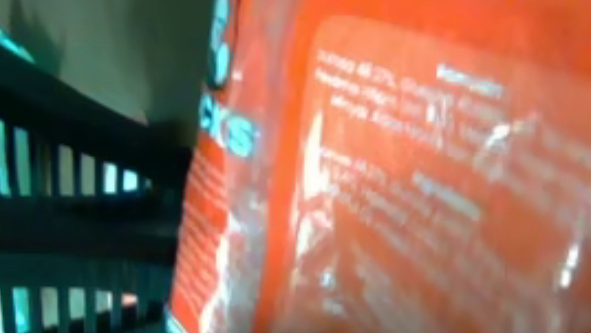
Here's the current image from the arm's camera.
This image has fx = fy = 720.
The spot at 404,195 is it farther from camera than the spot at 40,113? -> No
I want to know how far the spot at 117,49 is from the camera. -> 8.6 inches
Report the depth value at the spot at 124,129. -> 5.9 inches
